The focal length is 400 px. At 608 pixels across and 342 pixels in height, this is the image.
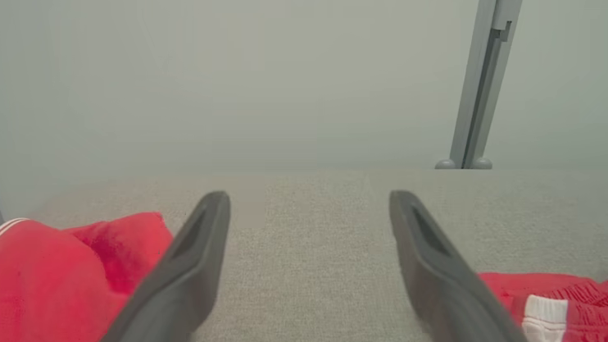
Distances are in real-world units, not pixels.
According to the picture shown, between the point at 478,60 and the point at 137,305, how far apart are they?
0.748 m

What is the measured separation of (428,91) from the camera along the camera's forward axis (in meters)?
0.725

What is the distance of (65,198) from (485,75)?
68.8cm

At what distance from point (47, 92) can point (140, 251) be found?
0.641m

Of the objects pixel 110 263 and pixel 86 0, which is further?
pixel 86 0

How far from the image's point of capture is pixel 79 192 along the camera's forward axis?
485 millimetres

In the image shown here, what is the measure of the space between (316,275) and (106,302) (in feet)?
0.514

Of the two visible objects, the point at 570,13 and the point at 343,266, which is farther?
the point at 570,13

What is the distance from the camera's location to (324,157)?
2.590ft

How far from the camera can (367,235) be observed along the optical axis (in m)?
0.360

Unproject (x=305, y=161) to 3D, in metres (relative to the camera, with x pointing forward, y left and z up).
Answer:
(0.784, -0.003, 0.017)

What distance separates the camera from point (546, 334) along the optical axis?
215mm

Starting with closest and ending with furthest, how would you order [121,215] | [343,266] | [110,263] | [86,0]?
[110,263], [343,266], [121,215], [86,0]

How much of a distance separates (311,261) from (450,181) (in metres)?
0.216

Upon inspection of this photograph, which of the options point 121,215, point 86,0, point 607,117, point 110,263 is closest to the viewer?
point 110,263

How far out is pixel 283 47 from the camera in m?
0.689

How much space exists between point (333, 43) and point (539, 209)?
0.430 metres

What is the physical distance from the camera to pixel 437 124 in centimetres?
75.6

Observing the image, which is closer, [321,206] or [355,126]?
[321,206]

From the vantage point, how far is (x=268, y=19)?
2.194ft

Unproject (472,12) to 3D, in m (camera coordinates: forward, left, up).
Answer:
(0.662, -0.282, 0.265)

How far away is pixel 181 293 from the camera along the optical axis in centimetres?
7.6

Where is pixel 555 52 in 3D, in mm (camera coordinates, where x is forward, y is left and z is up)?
(690, -445, 211)
